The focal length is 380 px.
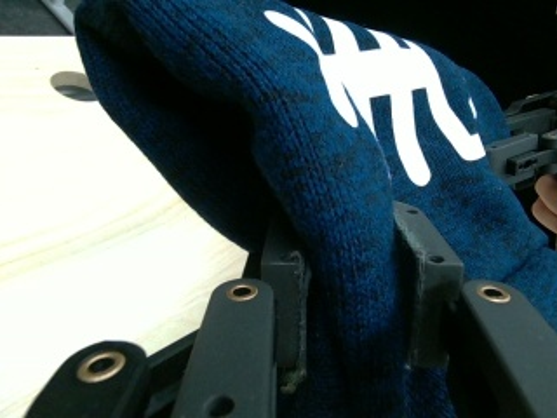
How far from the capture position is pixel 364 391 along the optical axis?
8.1 centimetres

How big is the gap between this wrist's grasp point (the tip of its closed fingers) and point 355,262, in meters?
0.03

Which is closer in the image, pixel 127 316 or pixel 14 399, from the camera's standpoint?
pixel 14 399

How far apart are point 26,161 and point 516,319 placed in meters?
0.36

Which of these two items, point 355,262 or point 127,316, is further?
point 127,316

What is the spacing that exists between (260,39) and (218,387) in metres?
0.07

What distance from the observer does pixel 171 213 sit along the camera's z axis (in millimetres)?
352

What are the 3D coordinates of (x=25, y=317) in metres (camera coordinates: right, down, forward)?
(-0.159, 0.069, 0.250)

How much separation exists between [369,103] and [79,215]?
26.6 centimetres

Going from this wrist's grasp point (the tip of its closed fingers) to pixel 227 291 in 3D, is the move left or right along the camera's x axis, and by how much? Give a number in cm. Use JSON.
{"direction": "left", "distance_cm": 3.0}

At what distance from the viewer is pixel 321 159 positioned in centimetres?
7.8

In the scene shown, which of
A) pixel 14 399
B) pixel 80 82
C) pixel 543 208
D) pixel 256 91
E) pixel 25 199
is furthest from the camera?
pixel 80 82

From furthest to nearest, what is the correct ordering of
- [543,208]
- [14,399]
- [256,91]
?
[543,208] > [14,399] > [256,91]

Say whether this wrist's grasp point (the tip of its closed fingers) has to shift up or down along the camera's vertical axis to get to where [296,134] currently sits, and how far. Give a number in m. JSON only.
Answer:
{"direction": "up", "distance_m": 0.022}

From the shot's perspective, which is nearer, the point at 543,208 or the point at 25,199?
the point at 543,208

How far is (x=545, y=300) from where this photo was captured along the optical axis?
15.4cm

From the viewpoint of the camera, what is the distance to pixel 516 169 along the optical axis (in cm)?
17.9

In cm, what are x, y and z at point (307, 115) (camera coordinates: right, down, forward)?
(0.6, -1.9, 7.8)

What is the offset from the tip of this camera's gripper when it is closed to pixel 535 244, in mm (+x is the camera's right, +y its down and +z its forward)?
(104, 11, 61)

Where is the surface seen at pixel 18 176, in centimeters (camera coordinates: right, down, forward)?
(-20.3, -2.5, 31.2)

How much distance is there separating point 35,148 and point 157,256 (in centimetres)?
14.1

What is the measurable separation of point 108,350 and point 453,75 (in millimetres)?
179

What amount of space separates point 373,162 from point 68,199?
0.30 m

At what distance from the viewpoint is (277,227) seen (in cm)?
9.1

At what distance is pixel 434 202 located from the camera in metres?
0.15

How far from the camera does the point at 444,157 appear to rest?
157mm

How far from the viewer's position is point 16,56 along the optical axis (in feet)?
1.31
